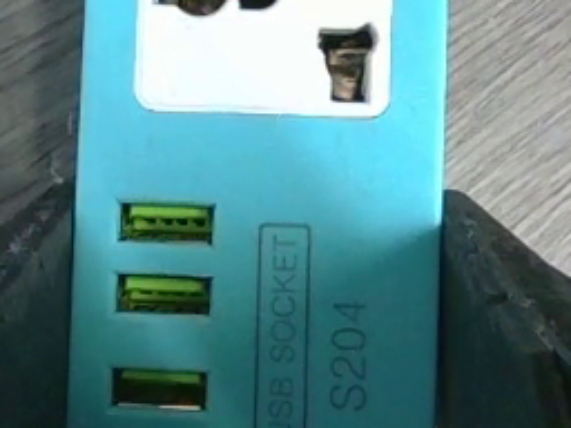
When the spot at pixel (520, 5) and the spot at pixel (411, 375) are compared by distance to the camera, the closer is the spot at pixel (411, 375).
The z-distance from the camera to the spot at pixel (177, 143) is 12.6 centimeters.
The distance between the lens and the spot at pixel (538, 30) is 18.9 centimeters.
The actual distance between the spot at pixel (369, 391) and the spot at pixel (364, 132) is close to 3.3 centimeters.
